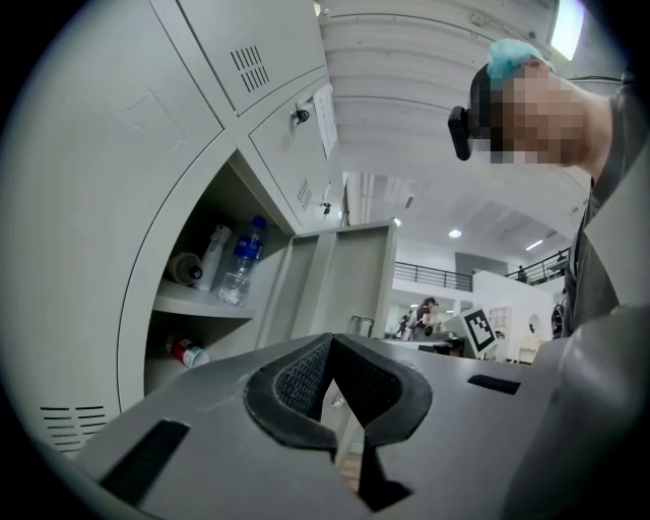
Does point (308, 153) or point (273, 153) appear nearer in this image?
point (273, 153)

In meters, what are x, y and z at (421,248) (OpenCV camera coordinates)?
(3.809, -0.460, 5.912)

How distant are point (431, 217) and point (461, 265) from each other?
113.48 inches

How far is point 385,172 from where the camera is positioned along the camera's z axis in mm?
1389

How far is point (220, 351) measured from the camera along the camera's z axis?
315mm

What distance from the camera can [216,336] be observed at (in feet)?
1.08

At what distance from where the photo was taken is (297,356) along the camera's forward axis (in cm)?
7.0

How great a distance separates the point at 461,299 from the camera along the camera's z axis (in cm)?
507.0

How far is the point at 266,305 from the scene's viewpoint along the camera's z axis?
0.34 metres

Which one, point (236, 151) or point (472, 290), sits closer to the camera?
point (236, 151)

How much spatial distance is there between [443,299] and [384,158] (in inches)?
246.69

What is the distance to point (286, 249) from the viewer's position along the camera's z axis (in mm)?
375

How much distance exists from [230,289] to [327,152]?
20.01 inches

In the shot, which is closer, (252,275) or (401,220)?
(252,275)

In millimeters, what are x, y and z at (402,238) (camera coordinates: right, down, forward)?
(2945, -872, 5980)

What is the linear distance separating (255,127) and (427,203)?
498.6cm

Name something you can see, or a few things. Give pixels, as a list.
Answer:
- red-capped bottle (185, 351)
- water bottle (243, 263)

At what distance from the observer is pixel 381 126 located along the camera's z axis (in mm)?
1191
